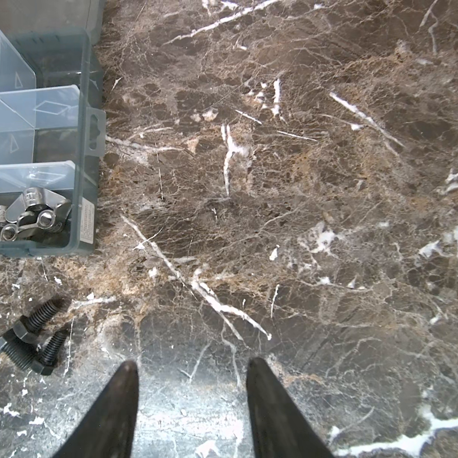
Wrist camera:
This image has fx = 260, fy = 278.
The side of the gripper that the dark hex-head screw at 42,366 is on is the left.
In the gripper's forward direction, the gap from the tips to the dark hex-head screw at 42,366 measures 8.2 cm.
